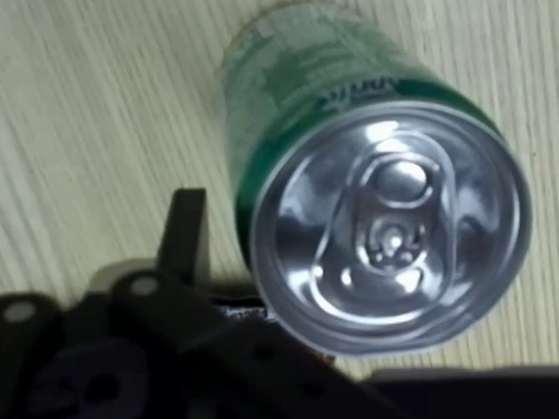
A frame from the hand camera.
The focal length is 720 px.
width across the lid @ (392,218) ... 5.3 cm
